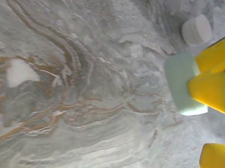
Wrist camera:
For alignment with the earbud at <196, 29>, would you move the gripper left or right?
Should be right.
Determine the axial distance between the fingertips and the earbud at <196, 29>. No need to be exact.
Around 9 inches to go.
